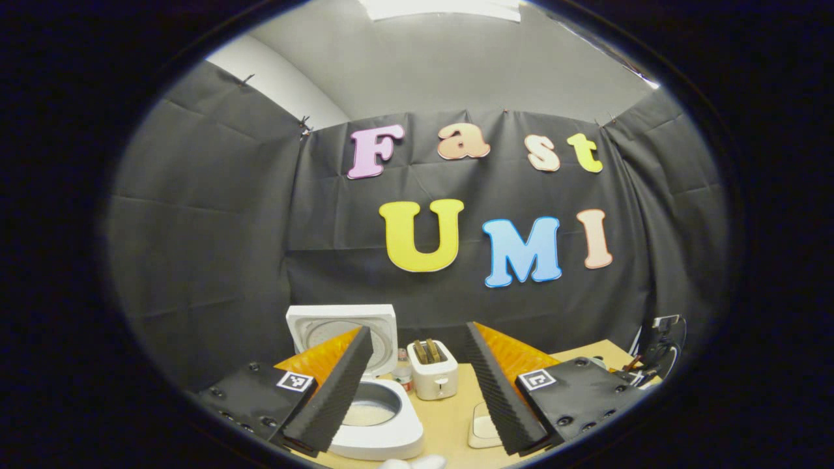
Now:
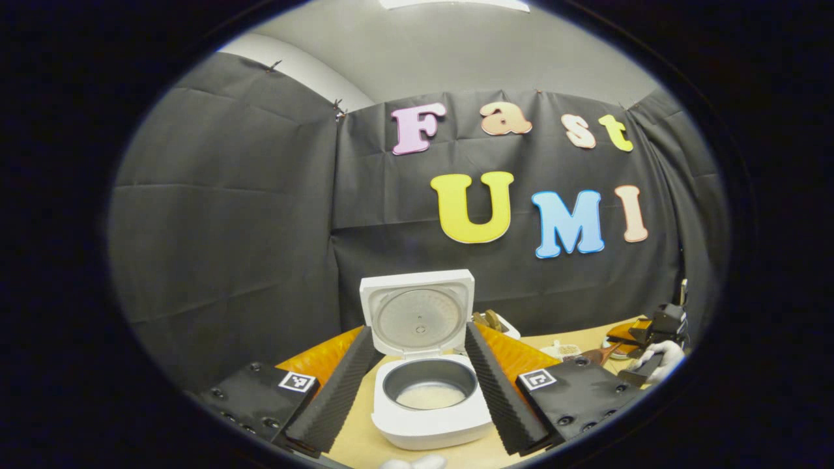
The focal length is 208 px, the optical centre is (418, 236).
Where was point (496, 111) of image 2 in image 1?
[456, 133]
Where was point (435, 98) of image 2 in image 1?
[397, 119]
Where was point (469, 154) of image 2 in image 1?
[421, 180]
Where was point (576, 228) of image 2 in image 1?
[530, 256]
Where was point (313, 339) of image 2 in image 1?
[268, 356]
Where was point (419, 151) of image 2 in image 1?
[372, 176]
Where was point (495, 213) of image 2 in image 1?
[443, 242]
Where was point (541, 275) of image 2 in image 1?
[490, 304]
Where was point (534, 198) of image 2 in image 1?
[485, 226]
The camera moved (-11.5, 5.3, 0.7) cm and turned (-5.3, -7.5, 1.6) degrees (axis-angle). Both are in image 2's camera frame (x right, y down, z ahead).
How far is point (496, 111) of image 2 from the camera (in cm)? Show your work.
In image 1: (456, 133)
Lens distortion: too large to triangulate
Estimated depth ≈ 85.5 cm
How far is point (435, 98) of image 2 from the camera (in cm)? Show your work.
In image 1: (397, 119)
Lens distortion: too large to triangulate
Estimated depth ≈ 95.9 cm
